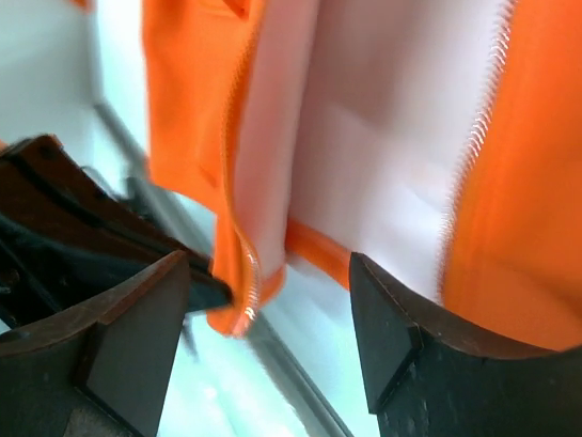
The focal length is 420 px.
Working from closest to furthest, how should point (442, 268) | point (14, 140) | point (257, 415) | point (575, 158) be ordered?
point (575, 158)
point (442, 268)
point (257, 415)
point (14, 140)

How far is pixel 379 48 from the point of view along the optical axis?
17.4 cm

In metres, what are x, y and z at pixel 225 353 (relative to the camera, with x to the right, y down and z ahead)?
(-0.058, 0.119, 0.372)

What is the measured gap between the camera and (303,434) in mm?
291

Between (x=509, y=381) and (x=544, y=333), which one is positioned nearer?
(x=509, y=381)

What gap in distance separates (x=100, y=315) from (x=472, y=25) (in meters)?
0.143

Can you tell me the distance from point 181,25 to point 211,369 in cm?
31.0

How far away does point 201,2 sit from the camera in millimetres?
268

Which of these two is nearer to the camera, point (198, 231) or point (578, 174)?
point (578, 174)

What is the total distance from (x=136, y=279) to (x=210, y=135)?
7.45 inches

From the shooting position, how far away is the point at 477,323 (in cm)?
16.1

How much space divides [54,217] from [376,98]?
0.511ft

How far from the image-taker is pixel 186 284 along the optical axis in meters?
0.143

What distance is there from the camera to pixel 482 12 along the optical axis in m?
0.137

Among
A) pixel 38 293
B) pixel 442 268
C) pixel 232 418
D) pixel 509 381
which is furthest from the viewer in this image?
pixel 232 418

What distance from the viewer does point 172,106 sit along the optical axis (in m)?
0.323

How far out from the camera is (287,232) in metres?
0.252

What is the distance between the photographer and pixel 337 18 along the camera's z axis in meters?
0.189

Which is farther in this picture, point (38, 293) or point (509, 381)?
point (38, 293)

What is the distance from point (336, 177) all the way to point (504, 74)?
0.096 meters

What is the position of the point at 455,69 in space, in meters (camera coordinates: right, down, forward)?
(0.059, -0.053, 0.149)

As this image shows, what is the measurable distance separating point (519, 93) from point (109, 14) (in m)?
0.460

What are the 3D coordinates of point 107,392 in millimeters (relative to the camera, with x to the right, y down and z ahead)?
(-36, 34, 82)
